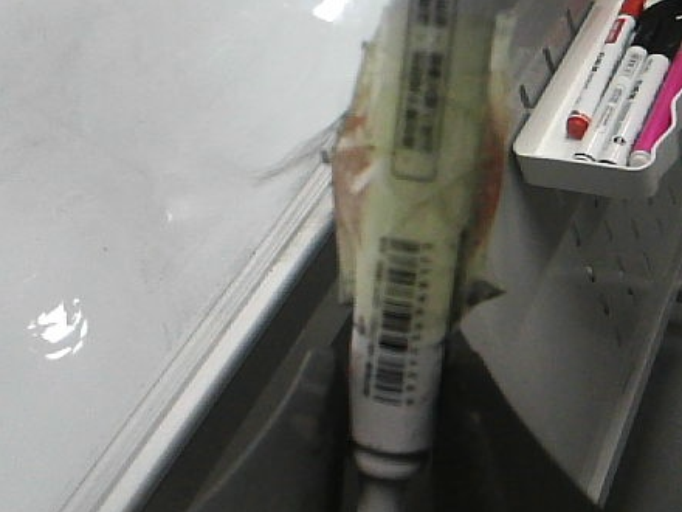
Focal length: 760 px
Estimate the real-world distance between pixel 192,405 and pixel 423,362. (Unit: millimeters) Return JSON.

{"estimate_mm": 152}

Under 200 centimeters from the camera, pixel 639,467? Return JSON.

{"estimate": true}

